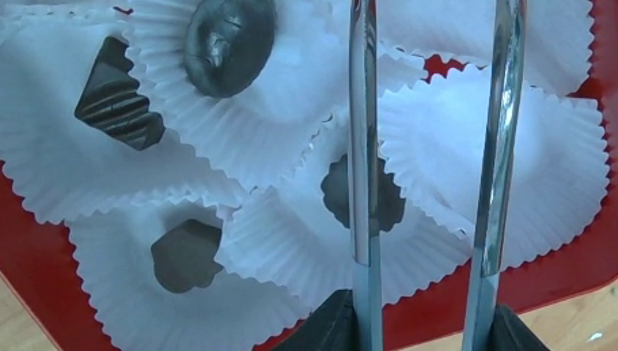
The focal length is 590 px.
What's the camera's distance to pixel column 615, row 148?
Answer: 17.5 cm
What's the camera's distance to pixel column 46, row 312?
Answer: 19.0 cm
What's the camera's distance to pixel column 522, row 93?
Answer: 18.5 cm
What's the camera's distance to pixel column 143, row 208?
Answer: 22.0 cm
